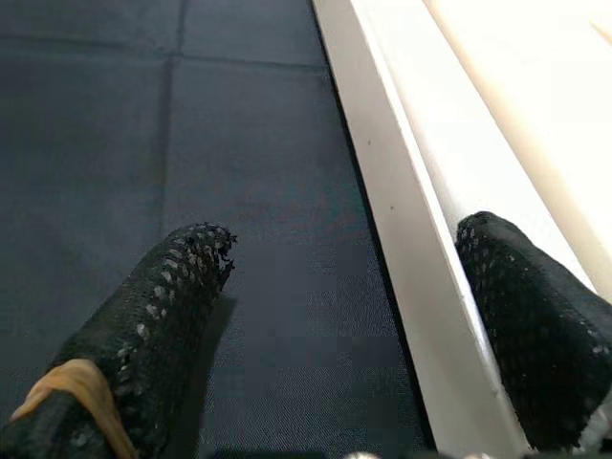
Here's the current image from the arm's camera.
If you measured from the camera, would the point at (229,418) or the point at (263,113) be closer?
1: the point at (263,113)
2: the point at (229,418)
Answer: 2
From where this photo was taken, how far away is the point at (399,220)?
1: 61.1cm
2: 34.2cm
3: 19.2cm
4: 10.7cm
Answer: 4
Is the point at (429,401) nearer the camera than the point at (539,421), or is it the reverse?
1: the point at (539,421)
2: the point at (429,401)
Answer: 1
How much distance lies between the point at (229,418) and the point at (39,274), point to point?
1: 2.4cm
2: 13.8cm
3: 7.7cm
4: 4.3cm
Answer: 3
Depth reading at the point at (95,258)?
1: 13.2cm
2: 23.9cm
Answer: 1
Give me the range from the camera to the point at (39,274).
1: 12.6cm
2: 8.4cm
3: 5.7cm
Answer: 1
